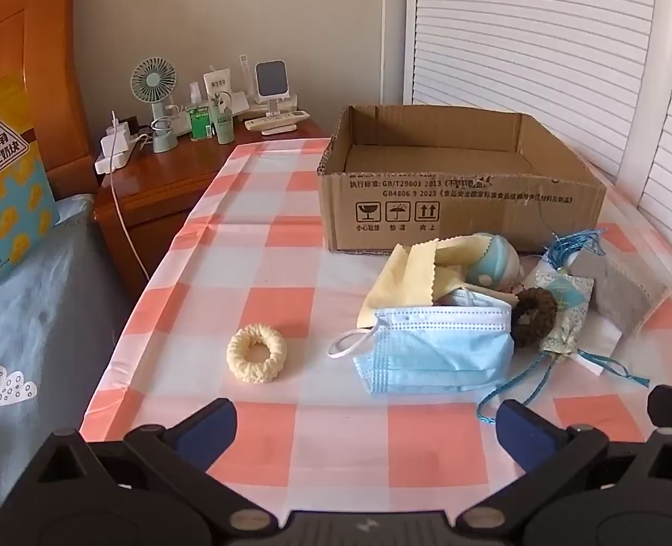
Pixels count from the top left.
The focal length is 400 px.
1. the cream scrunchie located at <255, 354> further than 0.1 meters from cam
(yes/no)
yes
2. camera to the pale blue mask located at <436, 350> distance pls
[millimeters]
~236 millimeters
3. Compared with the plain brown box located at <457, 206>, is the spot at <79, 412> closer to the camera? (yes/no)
no
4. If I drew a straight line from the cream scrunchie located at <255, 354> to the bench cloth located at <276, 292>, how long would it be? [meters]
~0.069 meters
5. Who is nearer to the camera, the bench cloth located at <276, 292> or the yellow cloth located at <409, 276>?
the yellow cloth
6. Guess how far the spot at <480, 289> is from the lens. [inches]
~9.9 inches
